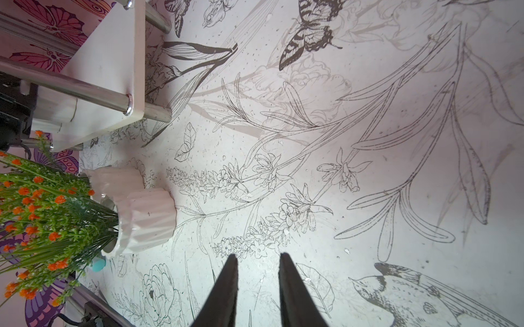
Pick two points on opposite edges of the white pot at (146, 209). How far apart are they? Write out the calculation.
Actual span ≈ 8.4 cm
Opposite edges: (130, 192), (142, 250)
Span in pixels = √((142 - 130)² + (250 - 192)²) = 59 px
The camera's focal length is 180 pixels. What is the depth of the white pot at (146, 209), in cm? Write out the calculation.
Distance = focal length × actual span / span in pixels = 180 × 8.4 / 59 = 25.6 cm
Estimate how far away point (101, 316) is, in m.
0.42
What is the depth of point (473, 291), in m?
0.13
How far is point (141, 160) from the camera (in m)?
0.38
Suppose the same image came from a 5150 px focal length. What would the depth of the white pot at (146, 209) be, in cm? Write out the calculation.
Distance = focal length × actual span / span in pixels = 5150 × 8.4 / 59 = 733.2 cm
